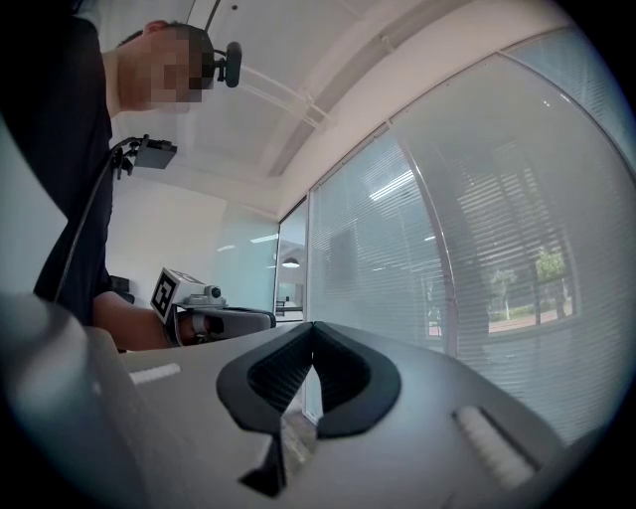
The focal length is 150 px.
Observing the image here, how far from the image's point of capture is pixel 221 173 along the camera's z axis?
6.225ft

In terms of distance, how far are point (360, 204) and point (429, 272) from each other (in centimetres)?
60.8

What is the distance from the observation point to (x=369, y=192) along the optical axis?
91.4 cm

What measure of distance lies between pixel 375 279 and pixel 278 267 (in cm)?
145.5

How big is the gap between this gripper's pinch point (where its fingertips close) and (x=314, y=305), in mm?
1096

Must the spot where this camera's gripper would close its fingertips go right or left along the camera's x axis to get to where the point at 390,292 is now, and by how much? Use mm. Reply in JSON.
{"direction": "right", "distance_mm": 378}

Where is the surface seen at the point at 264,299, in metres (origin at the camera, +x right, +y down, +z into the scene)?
(-0.627, 0.641, 1.769)

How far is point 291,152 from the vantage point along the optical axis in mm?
2108

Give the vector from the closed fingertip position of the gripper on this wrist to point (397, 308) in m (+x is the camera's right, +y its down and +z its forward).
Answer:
(0.398, 0.234, 0.529)

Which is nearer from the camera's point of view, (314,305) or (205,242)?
(314,305)

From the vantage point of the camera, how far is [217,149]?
1.87 m

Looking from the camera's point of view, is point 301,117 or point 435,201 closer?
point 435,201

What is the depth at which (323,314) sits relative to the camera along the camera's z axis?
3.376 ft

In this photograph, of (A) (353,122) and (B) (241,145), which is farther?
(B) (241,145)

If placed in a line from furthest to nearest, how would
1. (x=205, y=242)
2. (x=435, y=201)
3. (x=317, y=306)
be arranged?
(x=205, y=242) > (x=317, y=306) > (x=435, y=201)

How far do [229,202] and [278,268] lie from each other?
111.2 cm

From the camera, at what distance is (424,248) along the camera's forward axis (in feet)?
1.90

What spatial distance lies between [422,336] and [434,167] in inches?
30.06

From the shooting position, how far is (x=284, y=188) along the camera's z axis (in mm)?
2196

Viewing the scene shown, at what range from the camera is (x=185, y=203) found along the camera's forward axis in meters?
1.47

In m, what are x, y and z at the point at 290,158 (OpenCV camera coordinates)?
(-0.394, -1.431, 2.194)

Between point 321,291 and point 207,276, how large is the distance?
4.263ft

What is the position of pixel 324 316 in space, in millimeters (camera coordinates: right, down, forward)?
(65, 489, 1019)

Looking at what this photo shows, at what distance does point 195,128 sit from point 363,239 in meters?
2.71

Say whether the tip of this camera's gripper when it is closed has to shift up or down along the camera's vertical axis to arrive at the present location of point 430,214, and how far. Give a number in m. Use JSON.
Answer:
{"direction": "up", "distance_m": 0.202}

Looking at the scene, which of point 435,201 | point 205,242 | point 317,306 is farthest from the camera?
point 205,242

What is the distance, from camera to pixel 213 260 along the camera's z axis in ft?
5.04
